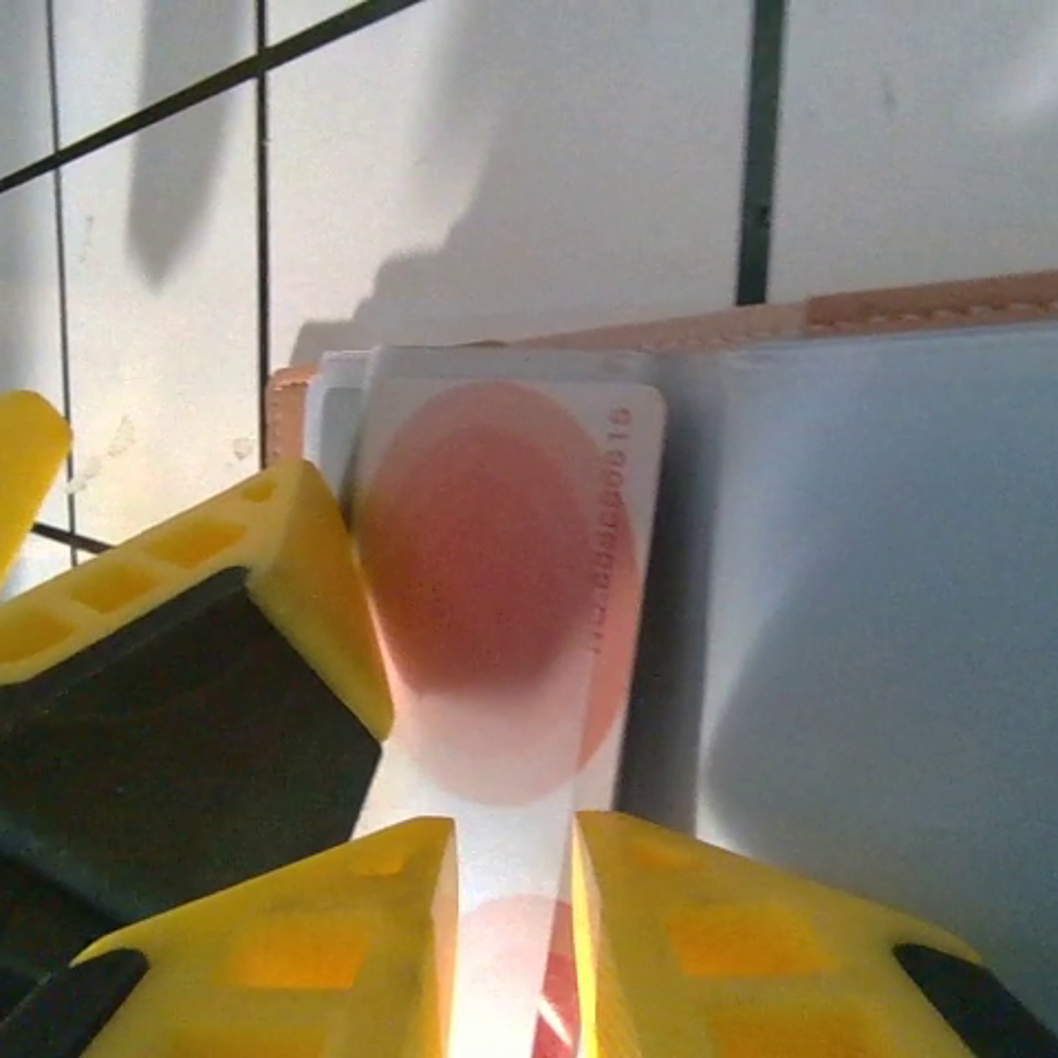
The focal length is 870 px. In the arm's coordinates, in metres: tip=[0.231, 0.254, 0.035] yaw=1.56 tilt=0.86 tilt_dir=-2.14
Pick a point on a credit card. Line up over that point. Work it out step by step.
Credit card: pixel (497, 585)
Where the gripper would land: (597, 822)
Error right in the image ≈ -0.013 m
Error up in the image ≈ 0.027 m
Image right, in the arm's axes = (cos(yaw), sin(yaw)) = (cos(1.56), sin(1.56)) = (0.011, 1.000)
Image up, in the arm's axes = (-sin(yaw), cos(yaw)) = (-1.000, 0.011)
Move = error right * image right + error up * image up = -0.013 * (0.011, 1.000) + 0.027 * (-1.000, 0.011) = (-0.027, -0.013) m
Target = tip + move = (0.231, 0.254) + (-0.027, -0.013) = (0.204, 0.241) m
Distance to move = sqrt((-0.027)^2 + (-0.013)^2) = 0.030 m
Lined up before the move (within 0.02 m)? 0.030 >= 0.02, so no
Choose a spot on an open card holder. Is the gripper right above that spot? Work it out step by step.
Open card holder: pixel (935, 662)
Where the gripper would land: (597, 822)
Error right in the image ≈ 0.037 m
Error up in the image ≈ 0.022 m
Image right, in the arm's axes = (cos(yaw), sin(yaw)) = (cos(1.56), sin(1.56)) = (0.011, 1.000)
Image up, in the arm's axes = (-sin(yaw), cos(yaw)) = (-1.000, 0.011)
Move = error right * image right + error up * image up = 0.037 * (0.011, 1.000) + 0.022 * (-1.000, 0.011) = (-0.022, 0.037) m
Target = tip + move = (0.231, 0.254) + (-0.022, 0.037) = (0.209, 0.291) m
Distance to move = sqrt((-0.022)^2 + 0.037^2) = 0.043 m
Lined up (within 0.02 m)? 0.043 >= 0.02, so no
